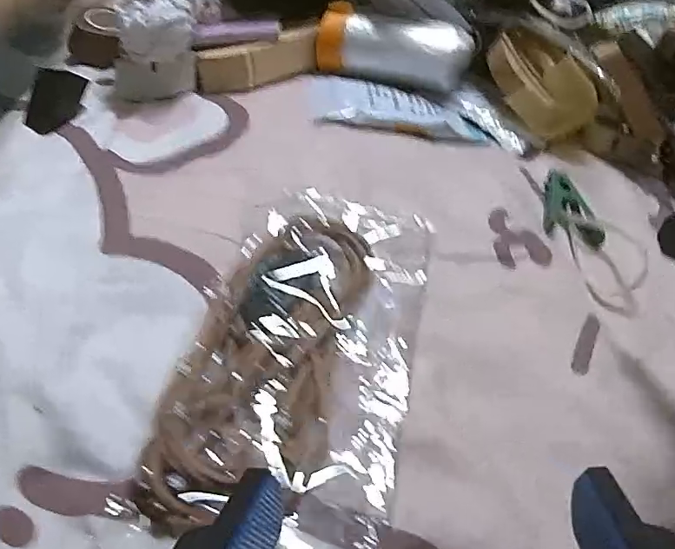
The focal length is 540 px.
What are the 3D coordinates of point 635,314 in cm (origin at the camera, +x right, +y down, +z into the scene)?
(12.8, 1.5, 20.5)

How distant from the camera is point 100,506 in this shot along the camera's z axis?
0.409 feet

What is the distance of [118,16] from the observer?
242 millimetres

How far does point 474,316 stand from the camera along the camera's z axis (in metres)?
0.187

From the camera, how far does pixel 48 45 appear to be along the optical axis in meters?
0.292

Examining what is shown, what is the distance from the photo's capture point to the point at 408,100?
0.947ft

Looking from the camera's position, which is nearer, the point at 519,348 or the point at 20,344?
the point at 20,344

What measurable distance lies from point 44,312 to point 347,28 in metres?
0.224

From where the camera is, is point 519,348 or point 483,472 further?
point 519,348

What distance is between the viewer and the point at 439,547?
124 millimetres

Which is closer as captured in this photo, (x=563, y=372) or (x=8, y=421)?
(x=8, y=421)

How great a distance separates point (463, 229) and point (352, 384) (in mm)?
93

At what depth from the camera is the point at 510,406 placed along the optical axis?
16.0 cm

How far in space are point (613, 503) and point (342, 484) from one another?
0.075m

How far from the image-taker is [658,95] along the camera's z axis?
28.6cm

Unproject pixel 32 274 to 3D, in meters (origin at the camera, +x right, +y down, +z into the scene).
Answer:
(-0.115, -0.004, 0.177)

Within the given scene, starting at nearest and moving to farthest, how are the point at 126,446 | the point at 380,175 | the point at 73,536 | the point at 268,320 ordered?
the point at 73,536 < the point at 126,446 < the point at 268,320 < the point at 380,175

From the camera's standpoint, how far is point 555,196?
0.248 m

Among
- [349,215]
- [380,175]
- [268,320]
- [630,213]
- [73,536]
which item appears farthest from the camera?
[630,213]

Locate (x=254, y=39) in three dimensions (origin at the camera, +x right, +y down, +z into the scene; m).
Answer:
(-0.050, -0.134, 0.282)

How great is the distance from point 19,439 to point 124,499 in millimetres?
40

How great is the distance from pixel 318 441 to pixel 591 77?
250 mm

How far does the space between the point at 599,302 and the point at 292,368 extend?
133 millimetres
